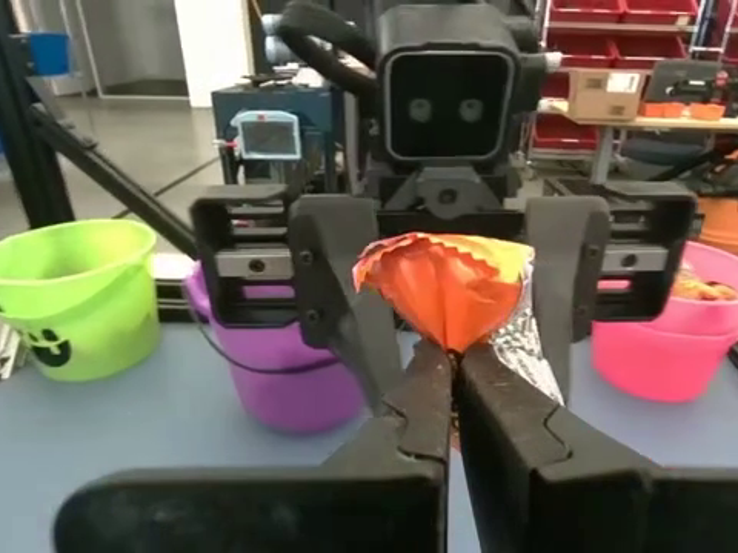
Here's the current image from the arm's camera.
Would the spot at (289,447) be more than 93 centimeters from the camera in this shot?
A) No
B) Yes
A)
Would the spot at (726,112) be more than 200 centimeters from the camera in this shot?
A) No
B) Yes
B)
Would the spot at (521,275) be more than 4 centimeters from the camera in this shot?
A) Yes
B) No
A)
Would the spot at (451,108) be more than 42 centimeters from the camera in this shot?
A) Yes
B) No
B)
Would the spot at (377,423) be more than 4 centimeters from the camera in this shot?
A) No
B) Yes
B)
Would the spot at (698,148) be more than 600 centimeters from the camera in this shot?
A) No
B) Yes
A)
